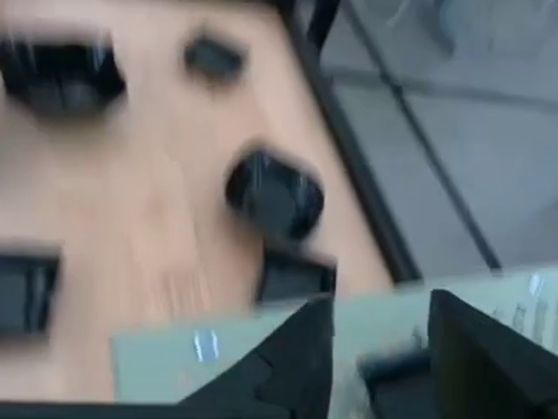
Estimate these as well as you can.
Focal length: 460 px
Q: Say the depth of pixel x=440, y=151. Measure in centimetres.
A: 207.0 cm
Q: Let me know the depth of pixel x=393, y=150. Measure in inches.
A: 77.4 in
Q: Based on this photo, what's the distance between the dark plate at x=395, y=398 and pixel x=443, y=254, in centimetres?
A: 160.6 cm
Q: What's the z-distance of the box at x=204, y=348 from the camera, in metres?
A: 0.162 m
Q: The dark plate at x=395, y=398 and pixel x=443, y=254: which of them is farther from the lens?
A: pixel x=443, y=254
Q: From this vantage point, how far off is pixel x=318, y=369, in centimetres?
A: 7.4 cm
